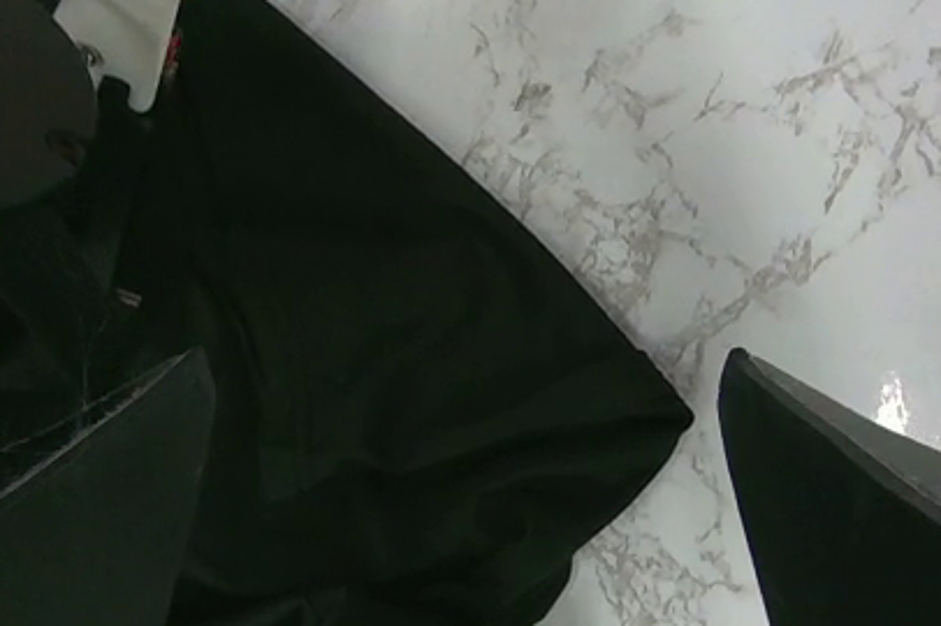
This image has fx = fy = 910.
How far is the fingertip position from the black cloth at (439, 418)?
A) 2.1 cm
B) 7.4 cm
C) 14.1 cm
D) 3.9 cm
C
